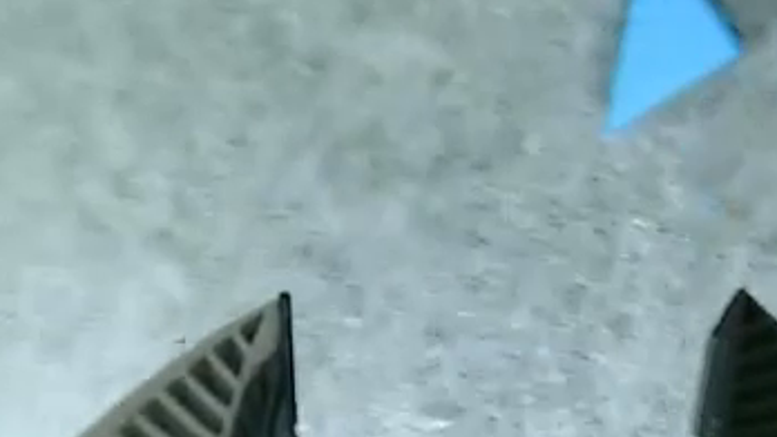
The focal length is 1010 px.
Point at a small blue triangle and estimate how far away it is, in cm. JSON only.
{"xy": [679, 39], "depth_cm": 21.9}
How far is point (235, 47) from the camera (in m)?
0.26
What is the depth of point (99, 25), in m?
0.27
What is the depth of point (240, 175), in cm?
27.0
